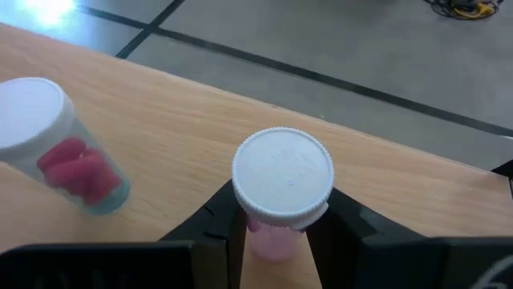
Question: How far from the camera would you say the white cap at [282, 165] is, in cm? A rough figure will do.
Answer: It's roughly 7 cm from the lens.

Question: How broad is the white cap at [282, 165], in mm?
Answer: Looks like 26 mm.

